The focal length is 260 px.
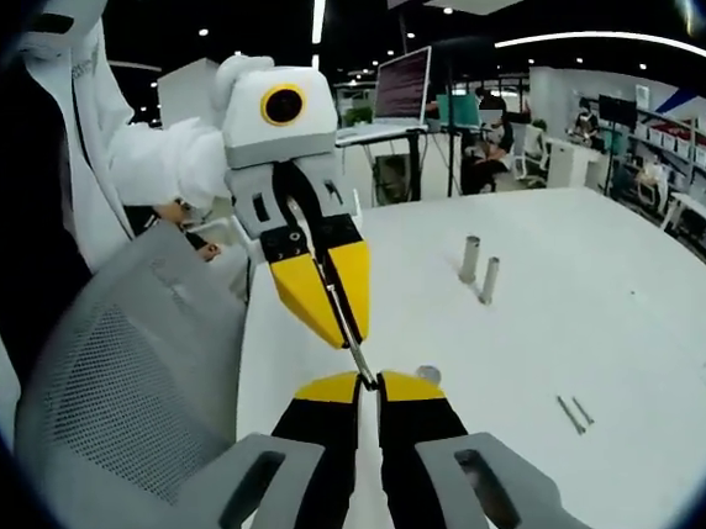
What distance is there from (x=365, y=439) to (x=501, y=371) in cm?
14.7

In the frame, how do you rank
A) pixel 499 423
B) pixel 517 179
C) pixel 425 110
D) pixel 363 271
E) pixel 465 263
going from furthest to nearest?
pixel 517 179
pixel 425 110
pixel 465 263
pixel 499 423
pixel 363 271

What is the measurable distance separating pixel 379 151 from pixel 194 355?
1.932 m

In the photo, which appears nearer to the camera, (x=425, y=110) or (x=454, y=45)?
(x=425, y=110)

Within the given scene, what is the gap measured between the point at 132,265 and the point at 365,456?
0.918 feet

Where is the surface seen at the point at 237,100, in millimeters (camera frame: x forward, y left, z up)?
(121, 68, 96)

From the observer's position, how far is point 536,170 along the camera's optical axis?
2.600 m

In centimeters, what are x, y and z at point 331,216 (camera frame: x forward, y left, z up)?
(14.8, 1.2, 2.8)

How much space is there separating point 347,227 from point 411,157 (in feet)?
2.697

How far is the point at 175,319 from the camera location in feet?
0.737

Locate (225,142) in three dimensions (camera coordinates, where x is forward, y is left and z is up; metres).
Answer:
(0.139, 0.082, 0.077)

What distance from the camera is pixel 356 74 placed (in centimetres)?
444.4

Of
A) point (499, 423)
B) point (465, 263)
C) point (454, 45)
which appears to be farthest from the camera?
point (454, 45)

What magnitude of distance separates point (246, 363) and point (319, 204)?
207 mm

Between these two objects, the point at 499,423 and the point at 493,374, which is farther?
the point at 493,374

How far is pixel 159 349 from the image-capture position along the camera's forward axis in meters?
0.188

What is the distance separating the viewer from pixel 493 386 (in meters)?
0.205

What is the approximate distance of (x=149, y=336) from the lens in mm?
185

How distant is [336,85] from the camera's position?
14.903 feet

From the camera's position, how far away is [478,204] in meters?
0.585

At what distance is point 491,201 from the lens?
598 mm

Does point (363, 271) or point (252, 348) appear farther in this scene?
point (252, 348)

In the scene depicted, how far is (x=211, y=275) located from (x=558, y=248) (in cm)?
58.4
